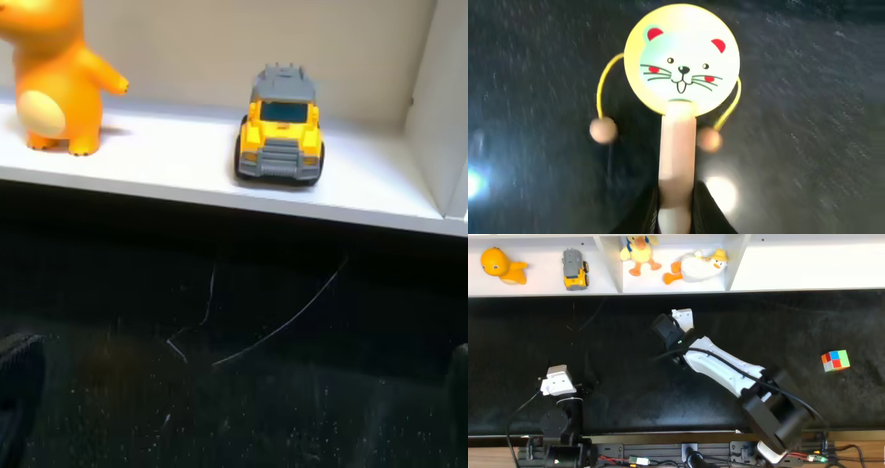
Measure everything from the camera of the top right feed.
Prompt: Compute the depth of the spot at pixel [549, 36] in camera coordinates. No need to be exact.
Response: About 10 centimeters.

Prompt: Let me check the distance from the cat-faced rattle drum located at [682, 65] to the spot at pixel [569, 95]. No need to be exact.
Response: About 6 centimeters.

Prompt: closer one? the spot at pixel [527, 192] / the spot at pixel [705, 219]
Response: The spot at pixel [705, 219].

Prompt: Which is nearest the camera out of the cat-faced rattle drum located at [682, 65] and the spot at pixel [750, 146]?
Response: The cat-faced rattle drum located at [682, 65].

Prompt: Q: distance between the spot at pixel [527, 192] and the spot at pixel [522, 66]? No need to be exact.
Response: About 6 centimeters.

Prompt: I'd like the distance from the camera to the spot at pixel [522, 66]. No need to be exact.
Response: About 10 centimeters.

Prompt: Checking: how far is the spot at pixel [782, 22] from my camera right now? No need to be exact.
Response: About 11 centimeters.

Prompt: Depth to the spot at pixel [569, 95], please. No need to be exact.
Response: About 10 centimeters.

